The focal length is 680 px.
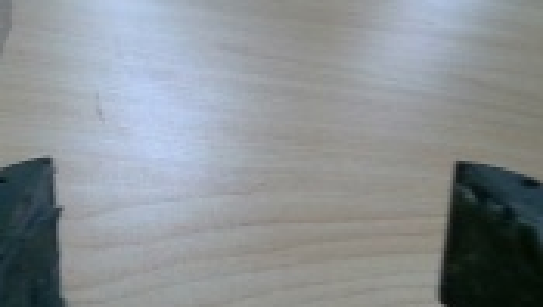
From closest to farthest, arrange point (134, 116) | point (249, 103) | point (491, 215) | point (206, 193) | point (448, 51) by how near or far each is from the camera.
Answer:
point (491, 215)
point (206, 193)
point (134, 116)
point (249, 103)
point (448, 51)

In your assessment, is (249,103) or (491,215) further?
(249,103)

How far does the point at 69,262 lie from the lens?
0.527 ft

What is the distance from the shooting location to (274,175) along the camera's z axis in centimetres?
21.9

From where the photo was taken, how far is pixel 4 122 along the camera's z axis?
0.194 metres

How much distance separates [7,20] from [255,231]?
0.126 metres

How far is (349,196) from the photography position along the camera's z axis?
0.222 m

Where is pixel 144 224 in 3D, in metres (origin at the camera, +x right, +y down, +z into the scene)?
(-0.035, 0.019, 0.180)

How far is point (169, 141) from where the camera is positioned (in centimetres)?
21.4

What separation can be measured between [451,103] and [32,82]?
17.9 centimetres

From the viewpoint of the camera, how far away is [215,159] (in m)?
0.214

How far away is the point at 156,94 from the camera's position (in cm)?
23.4

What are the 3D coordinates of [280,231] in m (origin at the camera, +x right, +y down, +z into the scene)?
(0.002, 0.023, 0.197)

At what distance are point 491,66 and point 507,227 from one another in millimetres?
280

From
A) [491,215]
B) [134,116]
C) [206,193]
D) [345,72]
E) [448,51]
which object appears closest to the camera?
[491,215]

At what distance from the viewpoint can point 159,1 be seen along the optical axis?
0.294 m

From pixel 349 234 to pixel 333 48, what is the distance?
0.421 feet

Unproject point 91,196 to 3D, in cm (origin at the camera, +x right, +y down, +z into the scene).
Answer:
(-5.0, 1.2, 18.1)

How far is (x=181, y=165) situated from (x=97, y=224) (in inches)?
1.58

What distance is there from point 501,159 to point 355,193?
82 mm

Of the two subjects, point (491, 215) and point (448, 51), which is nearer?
point (491, 215)

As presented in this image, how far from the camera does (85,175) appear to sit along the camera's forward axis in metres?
0.188
